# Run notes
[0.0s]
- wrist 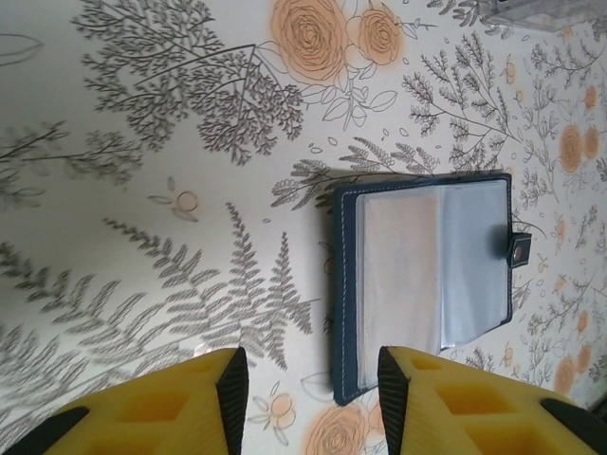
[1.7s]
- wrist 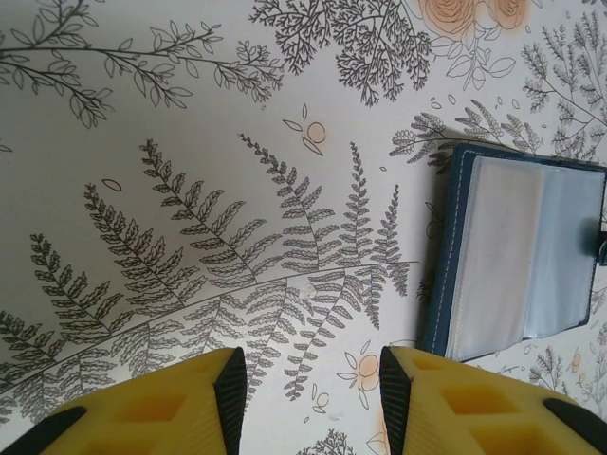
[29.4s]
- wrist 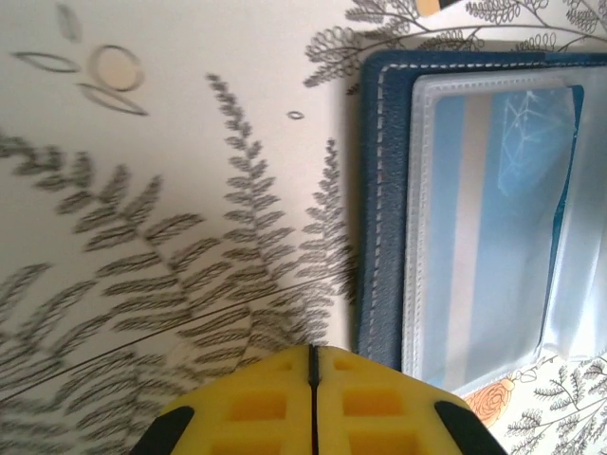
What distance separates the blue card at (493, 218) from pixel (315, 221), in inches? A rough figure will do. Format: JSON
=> {"value_in": 2}
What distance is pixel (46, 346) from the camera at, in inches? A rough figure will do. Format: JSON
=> {"value_in": 3}
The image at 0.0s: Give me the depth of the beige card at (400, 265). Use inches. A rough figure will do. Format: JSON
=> {"value_in": 7}
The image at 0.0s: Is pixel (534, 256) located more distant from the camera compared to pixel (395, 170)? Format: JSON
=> {"value": true}
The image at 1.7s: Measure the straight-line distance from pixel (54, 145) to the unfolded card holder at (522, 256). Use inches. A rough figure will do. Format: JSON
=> {"value_in": 8}
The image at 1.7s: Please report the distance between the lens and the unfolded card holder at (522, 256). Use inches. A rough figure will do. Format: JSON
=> {"value_in": 7}
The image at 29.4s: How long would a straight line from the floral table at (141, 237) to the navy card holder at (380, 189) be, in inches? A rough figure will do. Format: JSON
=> {"value_in": 2}
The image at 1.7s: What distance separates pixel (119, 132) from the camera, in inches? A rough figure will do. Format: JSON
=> {"value_in": 4}
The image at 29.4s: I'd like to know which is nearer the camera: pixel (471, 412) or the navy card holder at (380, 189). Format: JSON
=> {"value": "pixel (471, 412)"}
